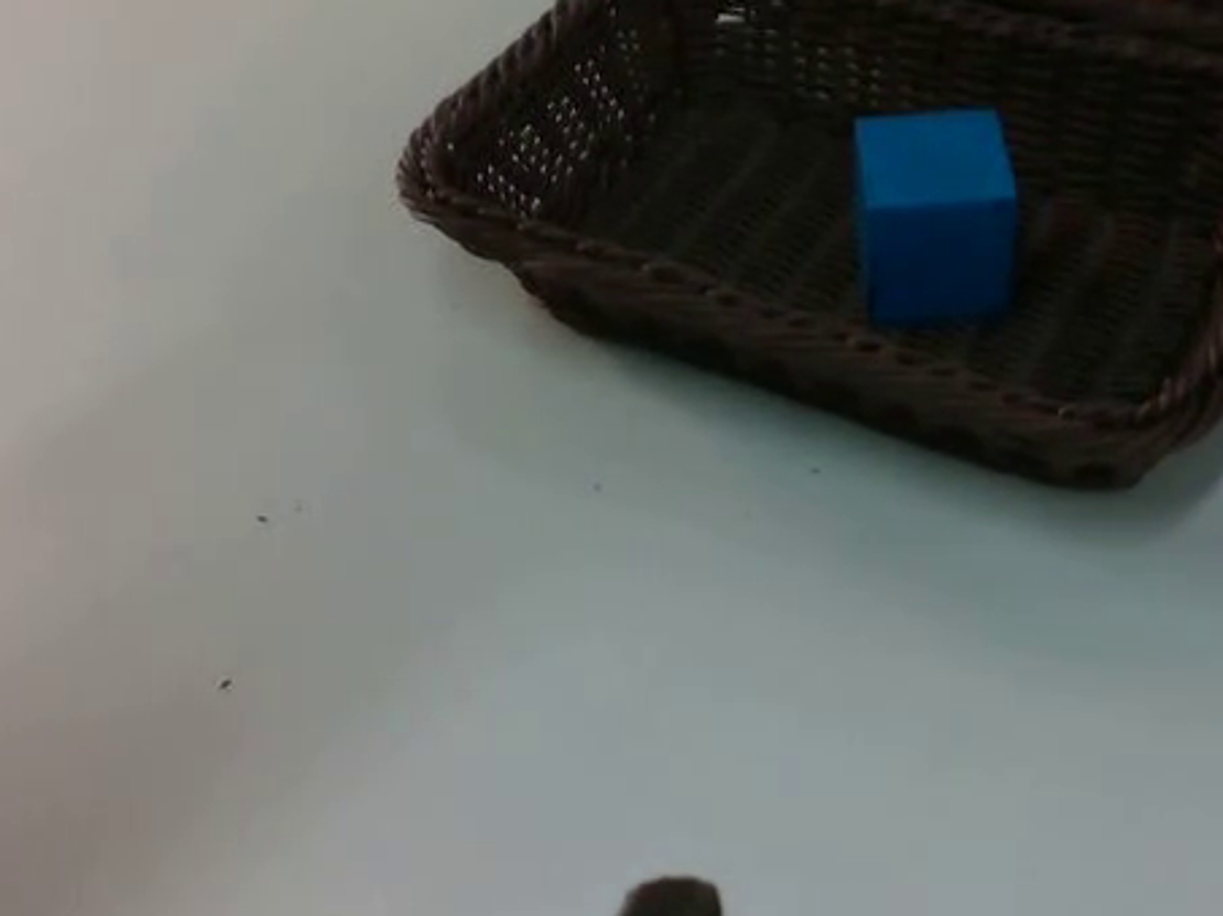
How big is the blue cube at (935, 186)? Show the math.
Physical size ≈ 6.9 cm
Edge pixels: (930, 114), (945, 319)
Apparent size = sqrt((945 - 930)^2 + (319 - 114)^2) = 206 px
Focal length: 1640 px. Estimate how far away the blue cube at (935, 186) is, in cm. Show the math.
Depth = focal length * physical size / apparent size = 1640 * 6.9 / 206 = 54.9 cm
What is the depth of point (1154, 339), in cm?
55.6
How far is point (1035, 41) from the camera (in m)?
0.59
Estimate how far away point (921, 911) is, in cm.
43.3
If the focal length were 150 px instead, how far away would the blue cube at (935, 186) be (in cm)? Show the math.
Depth = focal length * physical size / apparent size = 150 * 6.9 / 206 = 5.0 cm
